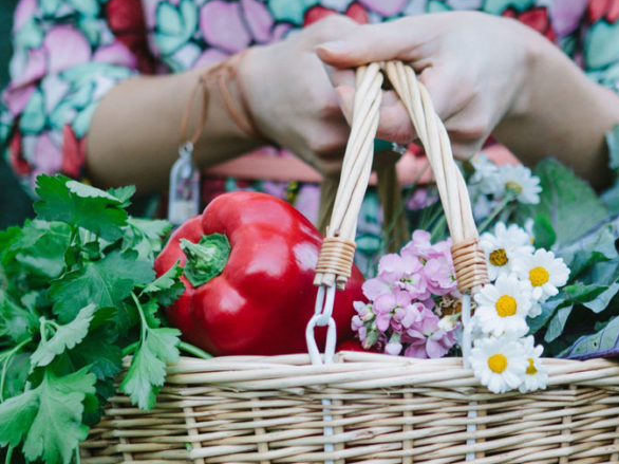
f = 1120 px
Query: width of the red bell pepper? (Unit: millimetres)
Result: 86
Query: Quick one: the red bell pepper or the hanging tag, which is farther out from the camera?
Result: hanging tag
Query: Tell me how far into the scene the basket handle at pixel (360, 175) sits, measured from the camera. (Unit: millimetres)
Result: 558
